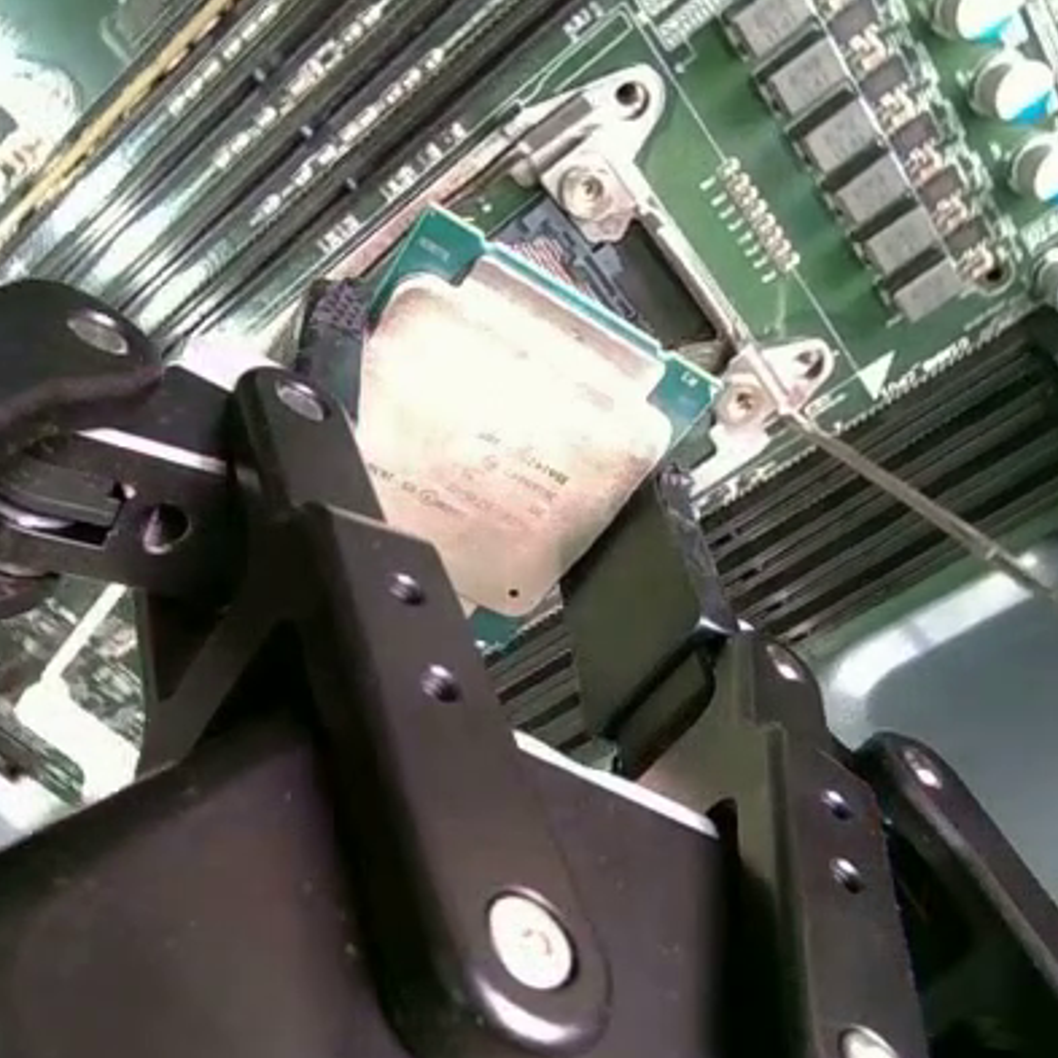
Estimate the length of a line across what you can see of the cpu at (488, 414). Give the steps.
Actual span ~ 4.6 cm
Edges: (366, 309), (609, 518)
Span in the image = sqrt((609 - 366)**2 + (518 - 309)**2) = 321 px
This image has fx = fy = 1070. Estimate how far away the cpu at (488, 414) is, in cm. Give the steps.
Depth = focal length * actual span / span in the image = 1070 * 4.6 / 321 = 15.3 cm
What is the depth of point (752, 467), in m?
0.20
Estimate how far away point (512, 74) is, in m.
0.16
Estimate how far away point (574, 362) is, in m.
0.14
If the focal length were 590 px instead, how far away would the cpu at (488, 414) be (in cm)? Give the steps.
Depth = focal length * actual span / span in the image = 590 * 4.6 / 321 = 8.5 cm
